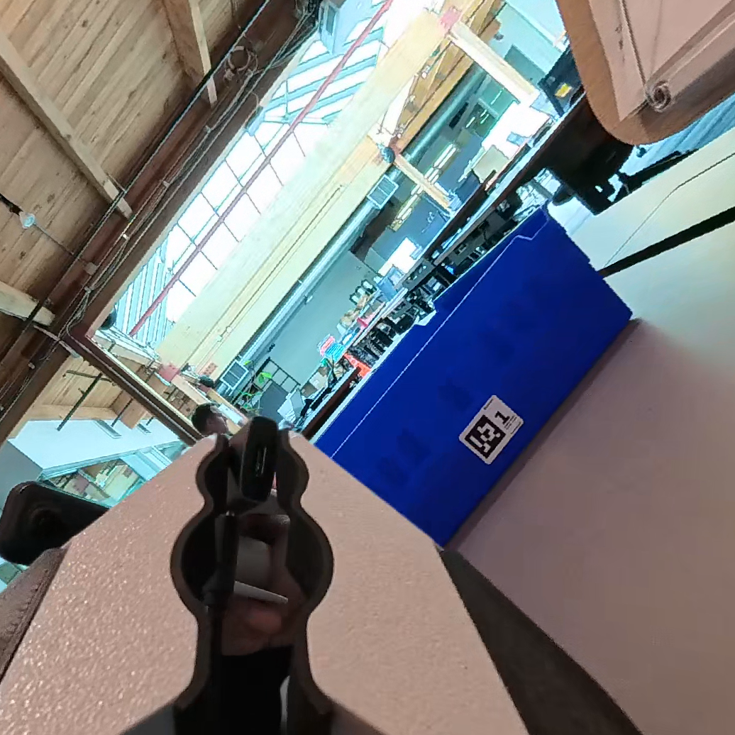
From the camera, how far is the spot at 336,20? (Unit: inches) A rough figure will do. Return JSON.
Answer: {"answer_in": 213}
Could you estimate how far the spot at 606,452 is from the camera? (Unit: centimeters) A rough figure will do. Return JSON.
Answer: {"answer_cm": 34}
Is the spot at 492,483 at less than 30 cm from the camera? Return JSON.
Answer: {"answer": false}
